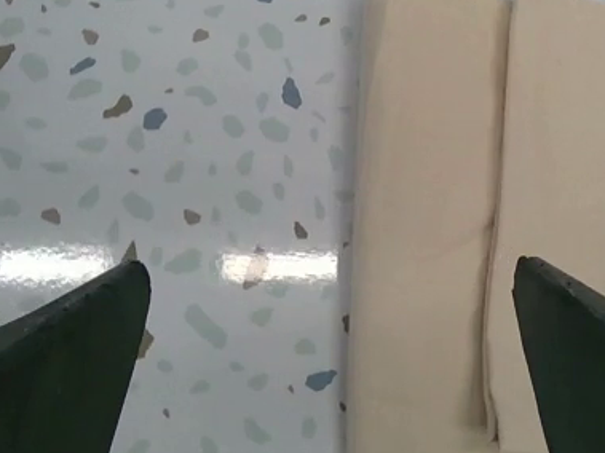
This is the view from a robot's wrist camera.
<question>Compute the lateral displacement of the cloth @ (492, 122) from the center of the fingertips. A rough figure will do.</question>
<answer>0.09 m to the right</answer>
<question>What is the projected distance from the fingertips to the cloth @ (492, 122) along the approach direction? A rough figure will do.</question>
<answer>0.22 m</answer>
